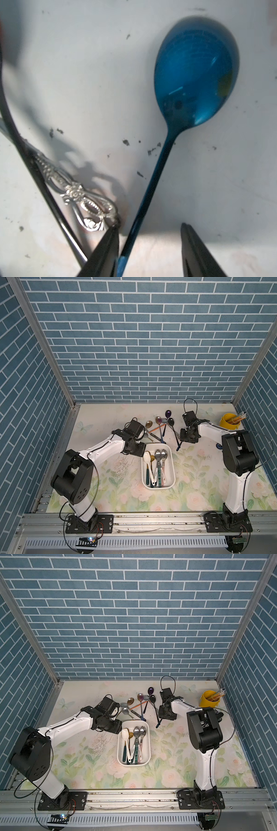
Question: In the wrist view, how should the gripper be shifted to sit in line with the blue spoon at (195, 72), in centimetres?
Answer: 2.3 centimetres right, then 8.2 centimetres up.

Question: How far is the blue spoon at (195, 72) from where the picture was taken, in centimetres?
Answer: 7.0 centimetres.

